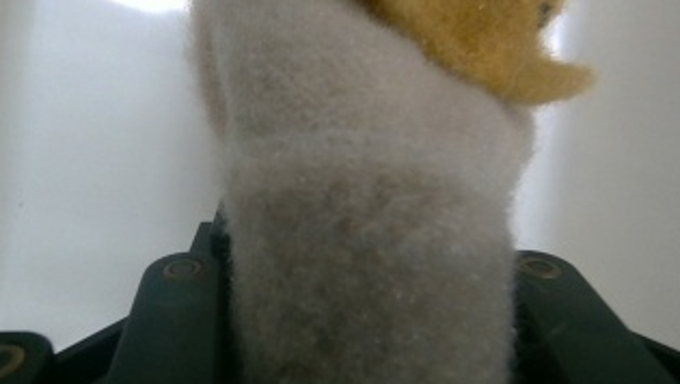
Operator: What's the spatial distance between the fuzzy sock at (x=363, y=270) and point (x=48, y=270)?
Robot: 10.8 cm
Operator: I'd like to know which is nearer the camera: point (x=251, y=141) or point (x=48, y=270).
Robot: point (x=251, y=141)
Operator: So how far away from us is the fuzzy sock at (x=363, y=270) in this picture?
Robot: 6.4 cm
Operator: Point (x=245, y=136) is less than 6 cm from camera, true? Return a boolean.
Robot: false
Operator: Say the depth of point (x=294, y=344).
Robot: 6.4 cm
